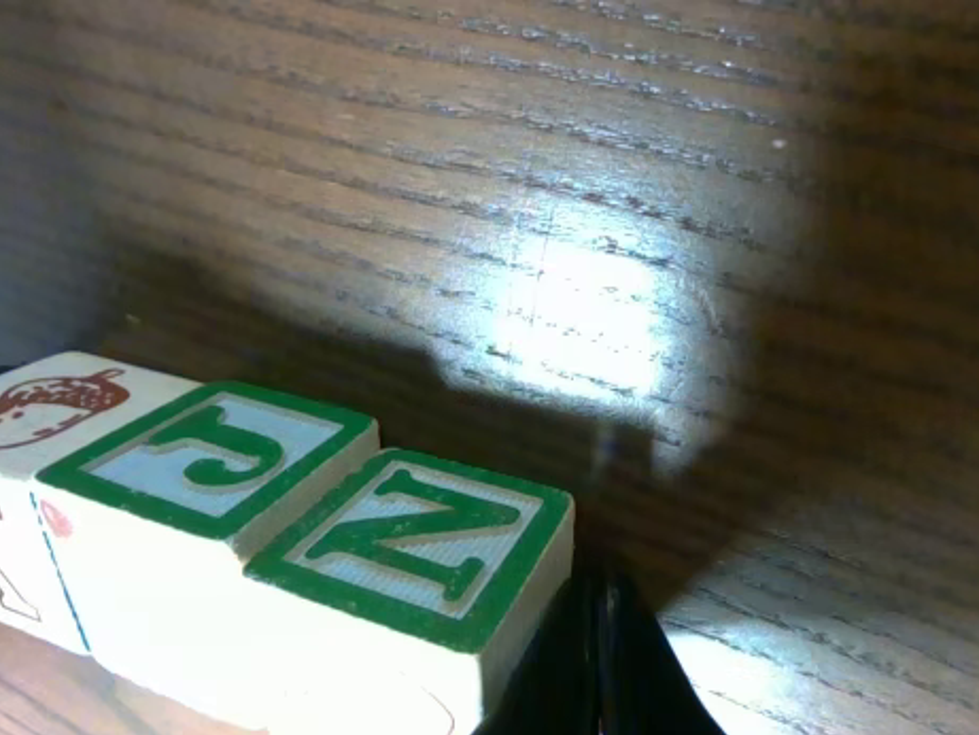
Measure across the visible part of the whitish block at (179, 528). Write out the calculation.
Physical span ≈ 4.0 cm
Edge pixels: (120, 671), (239, 385)
Apparent span = sqrt((239 - 120)^2 + (671 - 385)^2) = 310 px
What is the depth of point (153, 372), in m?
0.104
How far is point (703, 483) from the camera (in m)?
0.082
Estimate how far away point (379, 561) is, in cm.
7.6
